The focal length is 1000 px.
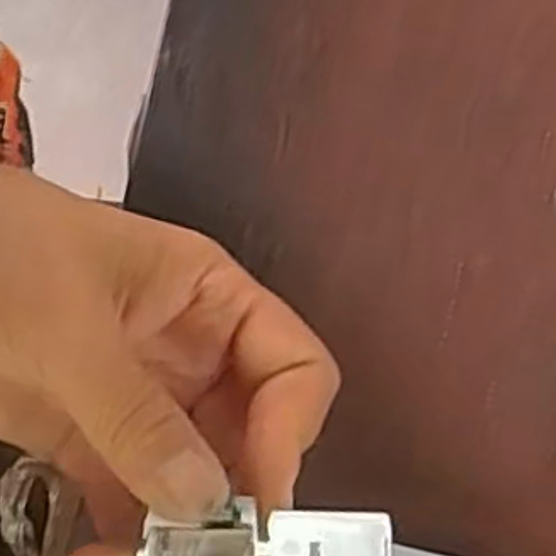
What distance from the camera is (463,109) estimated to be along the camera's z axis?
0.366 meters

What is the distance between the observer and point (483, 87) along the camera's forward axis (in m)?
0.370

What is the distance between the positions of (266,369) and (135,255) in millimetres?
43

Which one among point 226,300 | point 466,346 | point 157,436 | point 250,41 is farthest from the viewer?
point 250,41

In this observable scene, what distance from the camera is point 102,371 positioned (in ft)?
0.758

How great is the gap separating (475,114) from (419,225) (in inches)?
1.98

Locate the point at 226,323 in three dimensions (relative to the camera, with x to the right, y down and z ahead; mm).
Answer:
(-13, 12, 255)

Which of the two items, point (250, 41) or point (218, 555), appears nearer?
point (218, 555)

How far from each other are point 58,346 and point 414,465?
13.5 centimetres

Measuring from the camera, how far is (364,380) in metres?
0.329

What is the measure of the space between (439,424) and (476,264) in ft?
0.188

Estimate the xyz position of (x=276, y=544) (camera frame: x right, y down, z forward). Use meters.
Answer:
(0.000, 0.060, 0.232)

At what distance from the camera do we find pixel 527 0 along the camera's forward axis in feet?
1.251

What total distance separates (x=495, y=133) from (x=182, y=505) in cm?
20.0

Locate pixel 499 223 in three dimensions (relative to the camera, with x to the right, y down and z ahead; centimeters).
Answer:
(7.7, -1.9, 35.1)

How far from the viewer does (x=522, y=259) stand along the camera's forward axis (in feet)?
1.139

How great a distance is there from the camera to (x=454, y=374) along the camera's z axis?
33.0 cm

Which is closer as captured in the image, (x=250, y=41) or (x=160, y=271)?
(x=160, y=271)

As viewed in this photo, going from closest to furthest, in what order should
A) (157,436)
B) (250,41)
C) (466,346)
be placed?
(157,436) → (466,346) → (250,41)

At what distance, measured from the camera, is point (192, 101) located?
1.166ft

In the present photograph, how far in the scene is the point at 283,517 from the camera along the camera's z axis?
0.754 feet

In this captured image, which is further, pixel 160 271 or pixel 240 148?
pixel 240 148

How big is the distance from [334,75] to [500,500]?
0.522 ft
